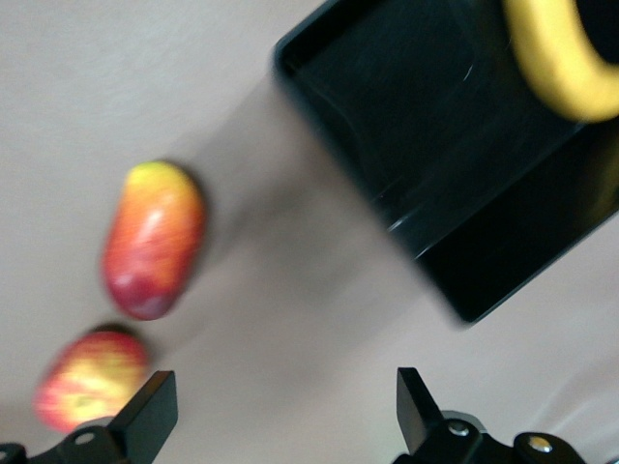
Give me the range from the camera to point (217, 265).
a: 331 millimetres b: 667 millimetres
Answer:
a: 331 millimetres
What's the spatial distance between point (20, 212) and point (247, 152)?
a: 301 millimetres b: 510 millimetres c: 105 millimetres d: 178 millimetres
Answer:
d: 178 millimetres
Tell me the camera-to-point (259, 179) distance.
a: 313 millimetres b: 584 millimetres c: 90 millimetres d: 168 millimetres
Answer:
a: 313 millimetres
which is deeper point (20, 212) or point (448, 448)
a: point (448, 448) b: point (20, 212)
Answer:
b: point (20, 212)
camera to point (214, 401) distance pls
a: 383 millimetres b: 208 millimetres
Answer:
a: 383 millimetres
